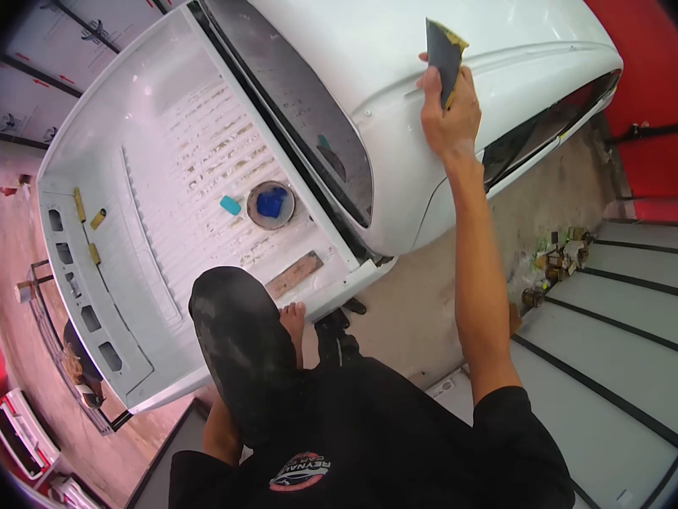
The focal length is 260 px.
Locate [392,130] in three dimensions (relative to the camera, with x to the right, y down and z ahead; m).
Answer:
(0.073, -0.172, 0.329)

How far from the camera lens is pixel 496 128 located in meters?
0.346

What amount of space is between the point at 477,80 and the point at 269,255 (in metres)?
1.103

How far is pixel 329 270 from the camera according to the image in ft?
3.118

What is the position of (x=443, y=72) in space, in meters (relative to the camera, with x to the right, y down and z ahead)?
(0.118, -0.210, 0.229)

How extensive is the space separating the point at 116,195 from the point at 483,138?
178.3 cm

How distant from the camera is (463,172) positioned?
280 millimetres

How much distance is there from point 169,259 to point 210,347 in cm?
117.6

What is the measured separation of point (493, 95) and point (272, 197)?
97.3 centimetres

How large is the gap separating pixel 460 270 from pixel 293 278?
0.719 metres

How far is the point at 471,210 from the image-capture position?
28.9 centimetres

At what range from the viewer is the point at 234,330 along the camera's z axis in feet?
1.001

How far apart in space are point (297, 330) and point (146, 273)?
3.542ft

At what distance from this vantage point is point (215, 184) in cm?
119.5

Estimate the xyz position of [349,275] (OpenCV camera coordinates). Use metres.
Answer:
(0.032, 0.060, 0.762)

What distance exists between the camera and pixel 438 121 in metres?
0.251

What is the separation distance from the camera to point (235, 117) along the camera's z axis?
1176mm

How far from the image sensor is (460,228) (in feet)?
1.018
